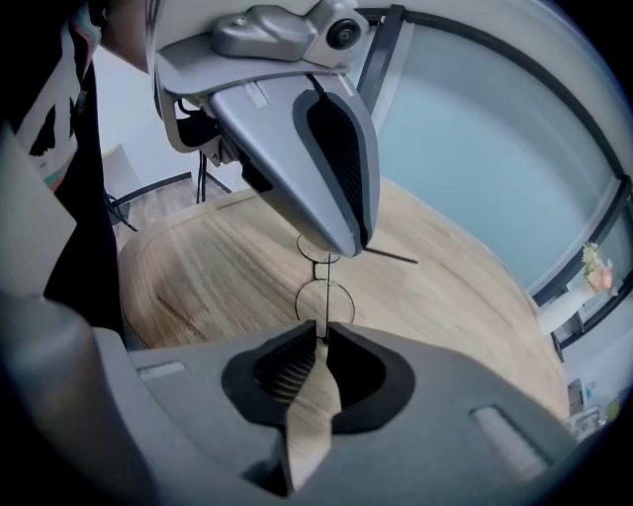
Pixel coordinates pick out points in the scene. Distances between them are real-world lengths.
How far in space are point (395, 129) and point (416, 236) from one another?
2.556ft

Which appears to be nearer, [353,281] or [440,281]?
[353,281]

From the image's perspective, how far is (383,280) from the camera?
176 mm

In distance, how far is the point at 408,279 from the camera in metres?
0.187

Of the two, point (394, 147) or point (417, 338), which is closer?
point (417, 338)

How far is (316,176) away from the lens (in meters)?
0.086

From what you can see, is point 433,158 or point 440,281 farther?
point 433,158

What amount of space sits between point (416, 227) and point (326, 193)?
12.20 inches

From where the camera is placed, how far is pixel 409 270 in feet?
0.655

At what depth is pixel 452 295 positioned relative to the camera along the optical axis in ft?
0.598

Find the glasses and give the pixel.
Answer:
(324, 300)

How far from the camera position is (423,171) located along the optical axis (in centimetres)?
67.7

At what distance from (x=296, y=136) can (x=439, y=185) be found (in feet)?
3.110

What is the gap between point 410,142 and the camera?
64.1 centimetres

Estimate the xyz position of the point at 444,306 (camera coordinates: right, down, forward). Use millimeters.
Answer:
(177, 80, 165)

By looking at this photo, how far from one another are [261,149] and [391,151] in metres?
0.957

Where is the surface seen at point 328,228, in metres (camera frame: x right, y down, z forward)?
(0.007, -0.014, 0.099)

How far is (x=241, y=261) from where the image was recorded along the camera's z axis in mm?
157
